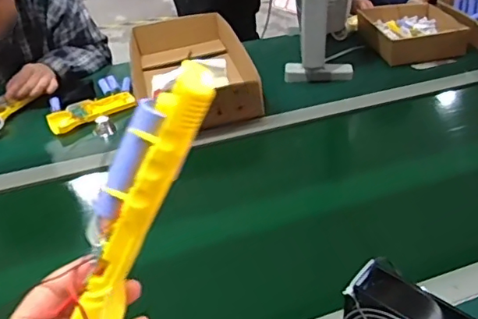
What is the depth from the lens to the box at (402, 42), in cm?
129.0
